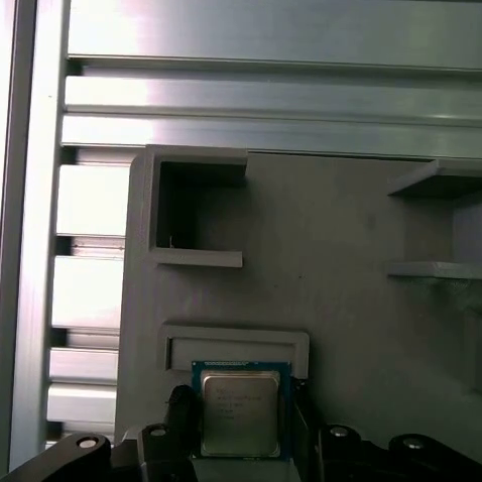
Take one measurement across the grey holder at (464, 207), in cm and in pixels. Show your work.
Actual size ≈ 3.8 cm
Edge pixels: (463, 278), (465, 161)
Apparent size = √((465 − 463)² + (278 − 161)²) = 117 px
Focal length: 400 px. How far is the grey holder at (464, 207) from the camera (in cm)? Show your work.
Depth = focal length × actual size / apparent size = 400 × 3.8 / 117 = 13.0 cm
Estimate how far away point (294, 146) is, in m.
0.173
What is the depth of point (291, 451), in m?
0.139
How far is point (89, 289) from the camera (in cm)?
17.2
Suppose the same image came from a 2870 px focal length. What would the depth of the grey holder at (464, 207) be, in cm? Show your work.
Depth = focal length × actual size / apparent size = 2870 × 3.8 / 117 = 93.2 cm
